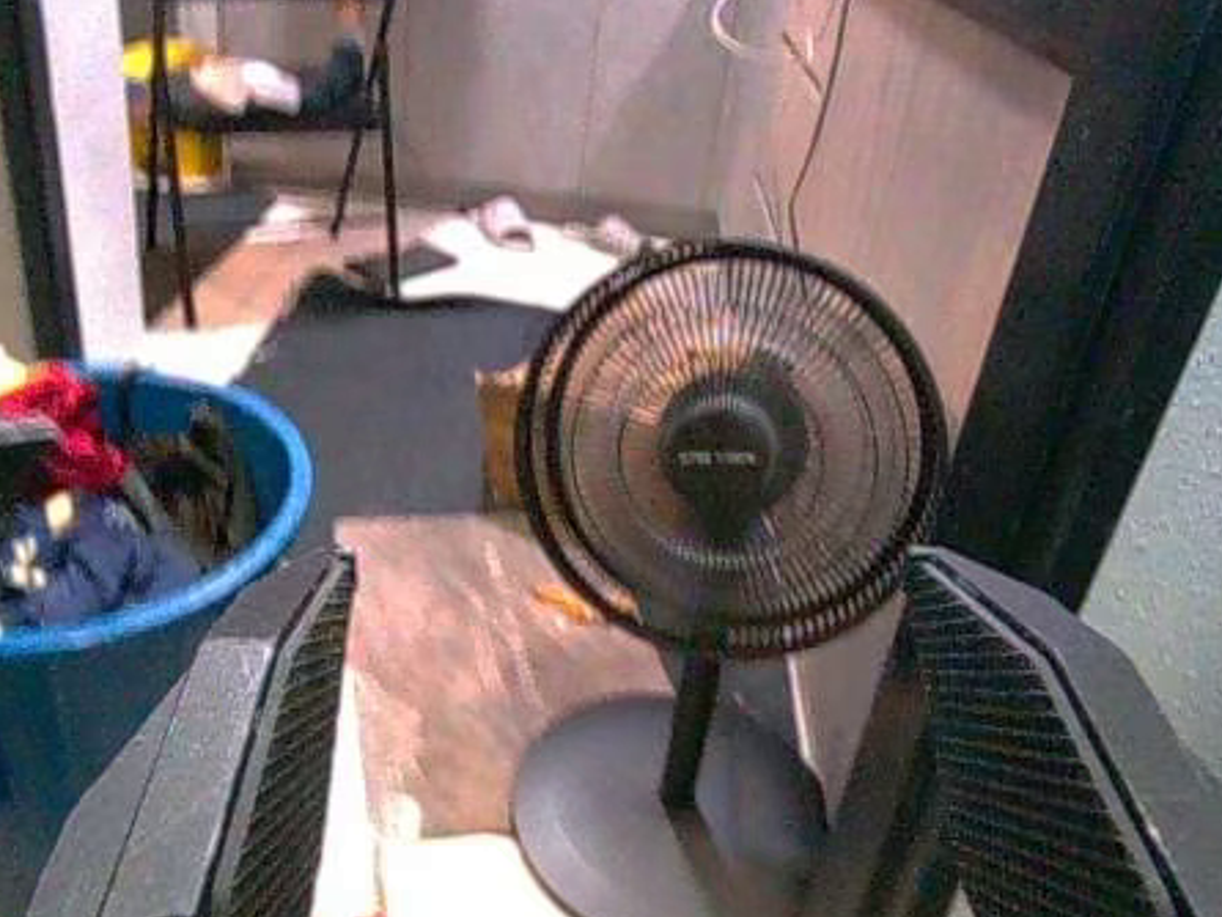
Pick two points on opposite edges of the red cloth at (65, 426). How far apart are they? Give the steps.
Real size ≈ 8.9 cm
Opposite edges: (30, 380), (113, 487)
Apparent size = √((113 − 30)² + (487 − 380)²) = 135 px
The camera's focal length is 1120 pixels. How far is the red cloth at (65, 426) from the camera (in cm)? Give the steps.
Distance = focal length × real size / apparent size = 1120 × 8.9 / 135 = 73.8 cm
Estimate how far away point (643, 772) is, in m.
1.12
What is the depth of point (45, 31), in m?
1.30
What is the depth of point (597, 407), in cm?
86.9
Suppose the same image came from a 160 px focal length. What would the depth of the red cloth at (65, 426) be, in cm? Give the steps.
Distance = focal length × real size / apparent size = 160 × 8.9 / 135 = 10.5 cm
